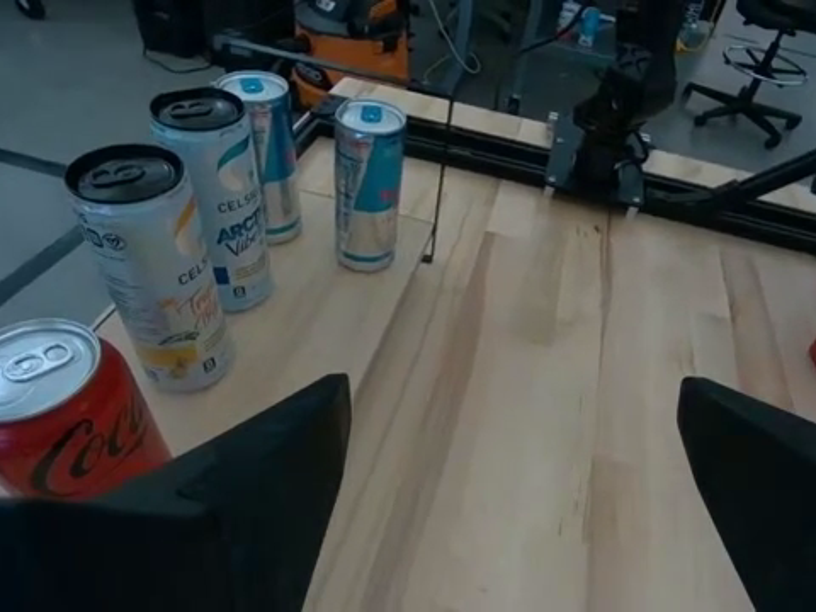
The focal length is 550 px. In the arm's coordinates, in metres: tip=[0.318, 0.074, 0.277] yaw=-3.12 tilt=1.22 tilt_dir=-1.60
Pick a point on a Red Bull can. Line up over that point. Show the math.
Red Bull can: at (371, 121)
Spot straight below the gripper: below the picture
Offset right in the picture: about -0.079 m
Offset up in the picture: about 0.322 m
Picture right, in the arm's axes = (cos(yaw), sin(yaw)) = (cos(-3.12), sin(-3.12)) = (-1.000, -0.022)
Picture up, in the arm's axes = (-sin(yaw), cos(yaw)) = (0.022, -1.000)
Move = offset right * picture right + offset up * picture up = -0.079 * (-1.000, -0.022) + 0.322 * (0.022, -1.000) = (0.086, -0.320) m
Goal = tip + move = (0.318, 0.074) + (0.086, -0.320) = (0.404, -0.246) m
Length of the move = sqrt(0.086^2 + (-0.320)^2) = 0.331 m
Lined up to begin with (within 0.02 m)? 0.331 >= 0.02, so no
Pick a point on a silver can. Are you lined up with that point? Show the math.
Silver can: at (126, 179)
Spot straight below the gripper: below the picture
Offset right in the picture: about -0.181 m
Offset up in the picture: about 0.182 m
Picture right, in the arm's axes = (cos(yaw), sin(yaw)) = (cos(-3.12), sin(-3.12)) = (-1.000, -0.022)
Picture up, in the arm's axes = (-sin(yaw), cos(yaw)) = (0.022, -1.000)
Move = offset right * picture right + offset up * picture up = -0.181 * (-1.000, -0.022) + 0.182 * (0.022, -1.000) = (0.185, -0.178) m
Goal = tip + move = (0.318, 0.074) + (0.185, -0.178) = (0.503, -0.104) m
Length of the move = sqrt(0.185^2 + (-0.178)^2) = 0.257 m
Lined up (within 0.02 m)? 0.257 >= 0.02, so no
